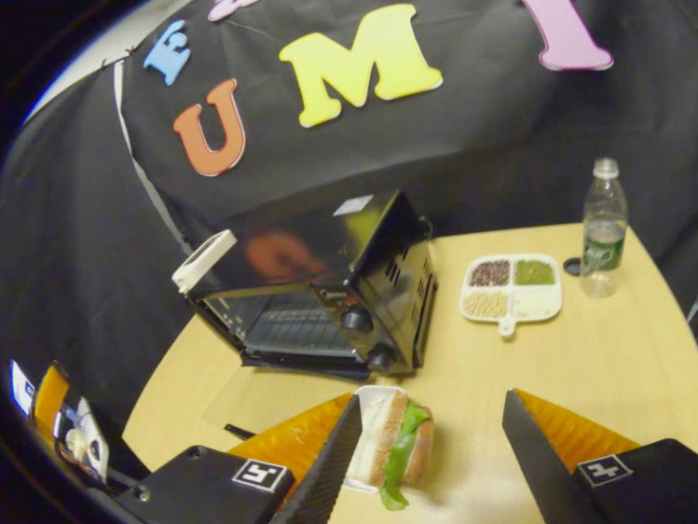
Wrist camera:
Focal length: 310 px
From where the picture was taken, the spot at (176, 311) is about 1.085 meters away.
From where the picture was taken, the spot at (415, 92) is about 0.538 meters away.
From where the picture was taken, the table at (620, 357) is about 0.232 meters away.
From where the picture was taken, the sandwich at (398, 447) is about 0.204 meters away.
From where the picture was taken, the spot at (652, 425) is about 0.138 meters away.
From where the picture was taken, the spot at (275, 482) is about 0.062 meters away.
